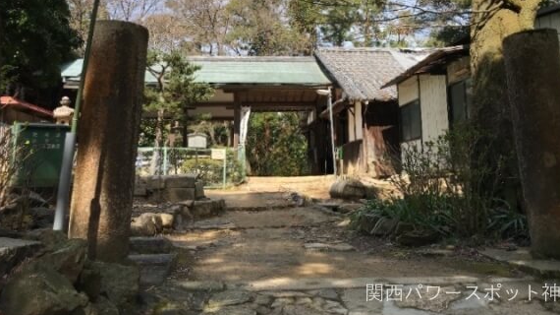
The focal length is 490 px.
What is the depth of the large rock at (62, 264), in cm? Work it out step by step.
Endpoints: (37, 257), (76, 281)
Physical span ≈ 24.0 cm
Span in pixels = √((76 − 37)² + (281 − 257)²) = 46 px
Distance = focal length × physical span ÷ span in pixels = 490 × 24.0 ÷ 46 = 255.7 cm
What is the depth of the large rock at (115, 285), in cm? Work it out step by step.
Endpoints: (90, 267), (137, 267)
Physical span ≈ 29.3 cm
Span in pixels = 137 − 90 = 47 px
Distance = focal length × physical span ÷ span in pixels = 490 × 29.3 ÷ 47 = 305.5 cm
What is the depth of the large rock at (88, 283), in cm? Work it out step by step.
Endpoints: (79, 275), (100, 293)
Physical span ≈ 15.3 cm
Span in pixels = √((100 − 79)² + (293 − 275)²) = 28 px
Distance = focal length × physical span ÷ span in pixels = 490 × 15.3 ÷ 28 = 267.8 cm
